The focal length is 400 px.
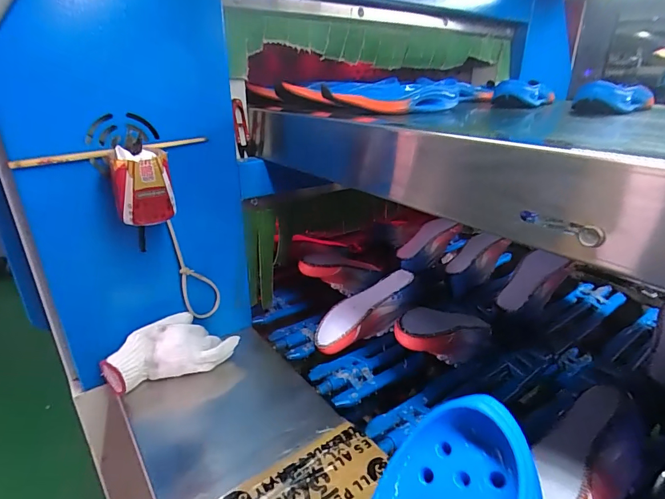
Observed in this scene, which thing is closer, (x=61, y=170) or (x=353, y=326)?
(x=61, y=170)

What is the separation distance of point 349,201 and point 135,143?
0.415 metres

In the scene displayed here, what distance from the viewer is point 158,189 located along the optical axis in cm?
49.2

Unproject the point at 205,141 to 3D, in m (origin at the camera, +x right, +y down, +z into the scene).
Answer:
(-0.186, -0.158, 0.577)

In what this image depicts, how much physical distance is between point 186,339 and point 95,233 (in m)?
0.198

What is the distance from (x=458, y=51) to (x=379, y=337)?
0.640m

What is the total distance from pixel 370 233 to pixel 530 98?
522 mm

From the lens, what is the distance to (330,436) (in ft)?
1.664

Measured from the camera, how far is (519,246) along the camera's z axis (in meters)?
1.104

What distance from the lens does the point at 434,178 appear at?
106.6 cm

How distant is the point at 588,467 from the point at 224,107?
26.90 inches

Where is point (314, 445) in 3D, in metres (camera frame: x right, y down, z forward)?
(-0.022, 0.245, 0.496)

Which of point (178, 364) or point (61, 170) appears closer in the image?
point (61, 170)

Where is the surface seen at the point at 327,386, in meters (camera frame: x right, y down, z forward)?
(-0.007, 0.219, 0.632)

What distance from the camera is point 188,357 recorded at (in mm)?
590

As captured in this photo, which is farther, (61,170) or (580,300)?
(580,300)

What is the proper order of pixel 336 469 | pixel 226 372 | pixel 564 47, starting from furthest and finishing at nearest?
1. pixel 564 47
2. pixel 226 372
3. pixel 336 469

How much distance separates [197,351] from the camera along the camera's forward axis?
594 millimetres

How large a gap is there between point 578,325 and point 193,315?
0.762 metres

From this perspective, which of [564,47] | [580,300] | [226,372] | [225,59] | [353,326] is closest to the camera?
[225,59]

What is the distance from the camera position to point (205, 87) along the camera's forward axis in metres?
0.616

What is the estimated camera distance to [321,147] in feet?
2.001

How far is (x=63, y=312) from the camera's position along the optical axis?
0.572 metres
